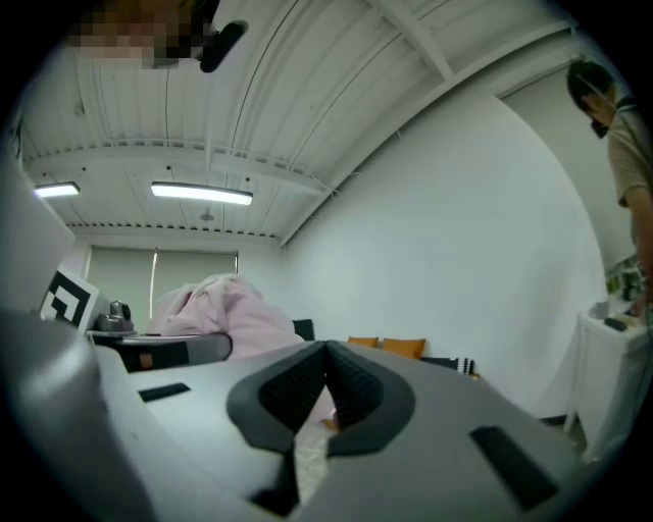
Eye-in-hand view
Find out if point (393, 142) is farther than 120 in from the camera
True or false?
False.
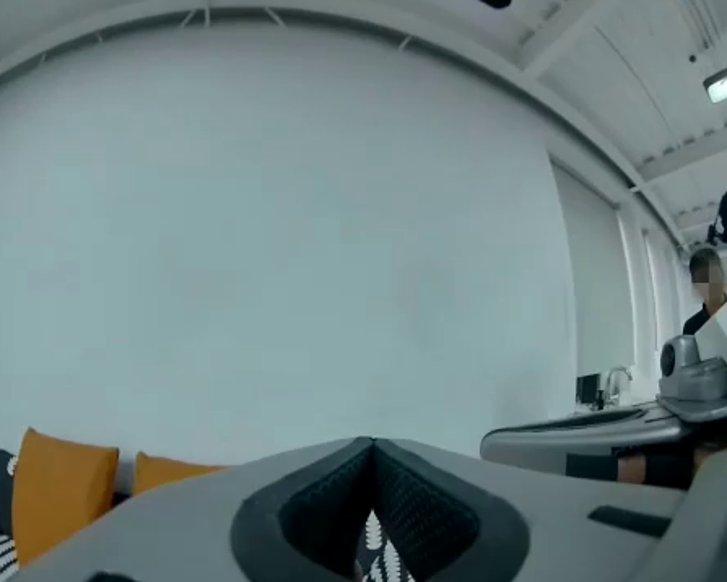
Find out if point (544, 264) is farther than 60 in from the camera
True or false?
False.
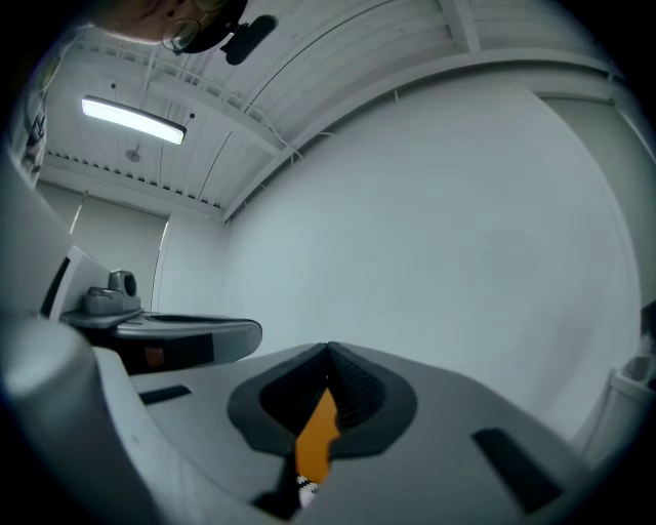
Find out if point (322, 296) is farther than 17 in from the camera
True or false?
True.
